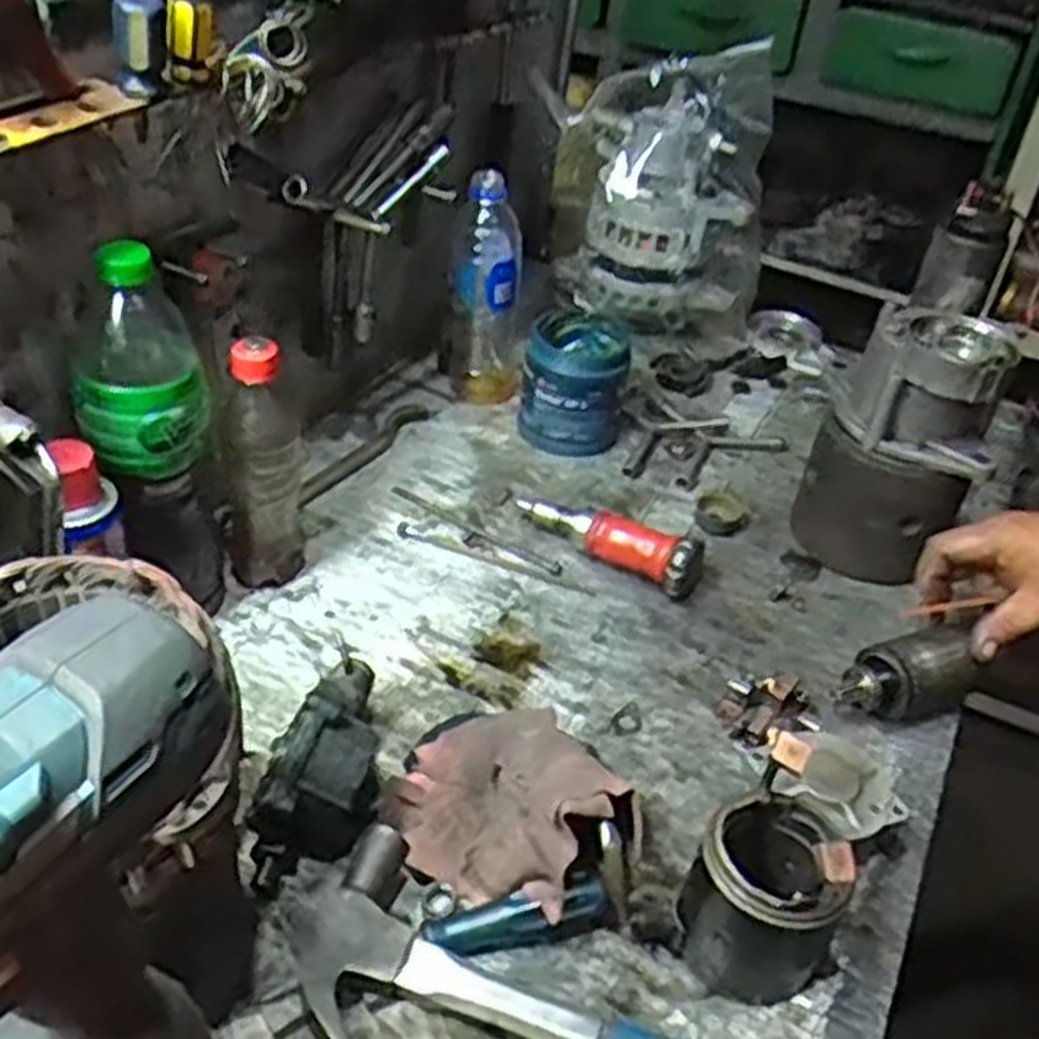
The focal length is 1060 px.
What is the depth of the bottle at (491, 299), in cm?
96.0
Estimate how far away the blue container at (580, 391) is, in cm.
96.2
